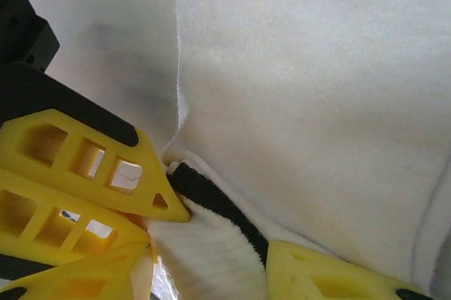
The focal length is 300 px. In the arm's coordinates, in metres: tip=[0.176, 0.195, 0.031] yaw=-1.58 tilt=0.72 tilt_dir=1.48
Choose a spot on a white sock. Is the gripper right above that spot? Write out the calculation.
White sock: at (219, 275)
Spot straight below the gripper: (210, 256)
Gap right in the picture ≈ 0.006 m
Gap up in the picture ≈ -0.001 m
Picture right, in the arm's axes = (cos(yaw), sin(yaw)) = (cos(-1.58), sin(-1.58)) = (-0.009, -1.000)
Picture up, in the arm's axes = (-sin(yaw), cos(yaw)) = (1.000, -0.009)
Move = gap right * picture right + gap up * picture up = 0.006 * (-0.009, -1.000) + (-0.001) * (1.000, -0.009) = (-0.001, -0.006) m
Target = tip + move = (0.176, 0.195) + (-0.001, -0.006) = (0.175, 0.189) m
Length of the move = sqrt((-0.001)^2 + (-0.006)^2) = 0.006 m
Lined up (within 0.02 m)? 0.006 < 0.02, so yes
